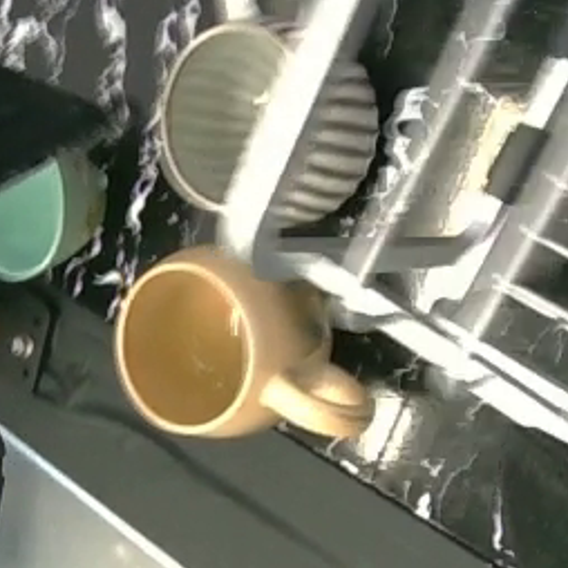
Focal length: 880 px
Would sliding the tan cup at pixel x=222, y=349 a little leftward in the image bring it nearer to the handle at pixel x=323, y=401? no
Which side of the tan cup, right or left from the camera's view, is farther from the handle for a hand to reach in? left
